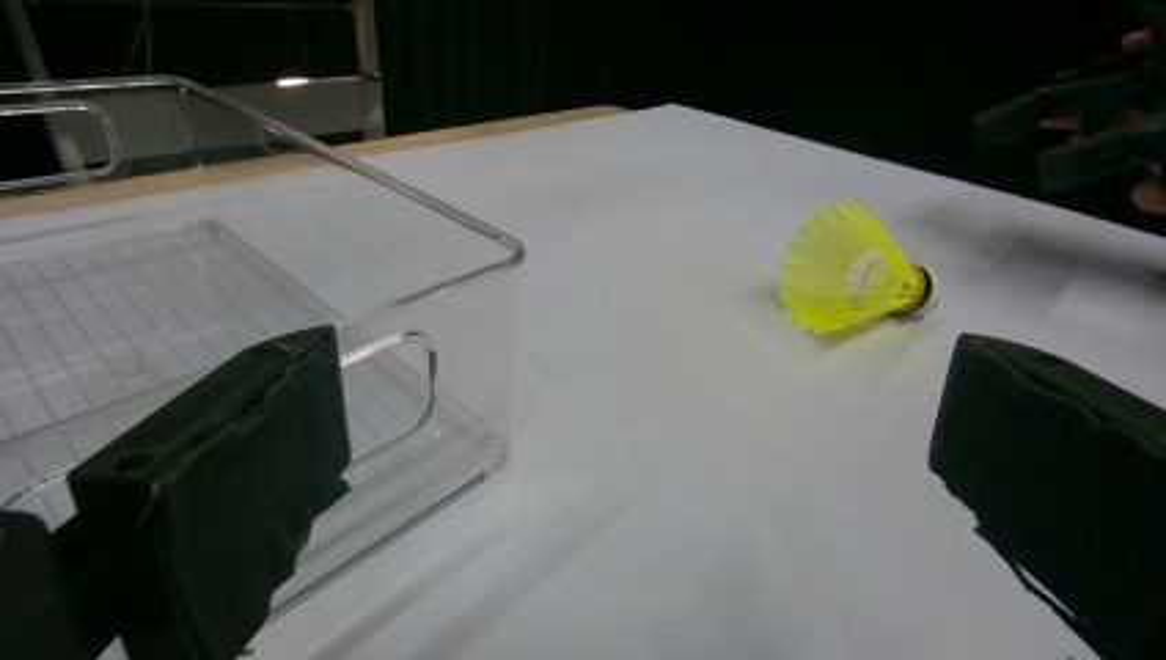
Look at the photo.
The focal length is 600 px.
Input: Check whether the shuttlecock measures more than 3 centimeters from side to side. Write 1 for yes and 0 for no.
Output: 1
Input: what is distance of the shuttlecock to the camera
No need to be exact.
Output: 29 centimeters.
